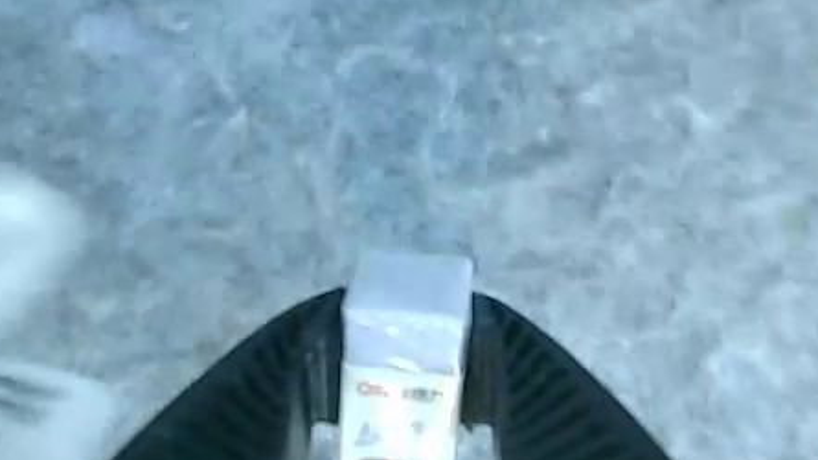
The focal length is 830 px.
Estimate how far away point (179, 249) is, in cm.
16.5
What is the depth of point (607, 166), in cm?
15.1
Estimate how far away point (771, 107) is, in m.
0.145
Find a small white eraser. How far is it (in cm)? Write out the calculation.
Pixel: (396, 385)
Opposite edges: (340, 426), (456, 433)
Size in pixels = √((456 − 340)² + (433 − 426)²) = 116 px
Real size ≈ 1.7 cm
Depth = focal length × real size ÷ size in pixels = 830 × 1.7 ÷ 116 = 12.2 cm
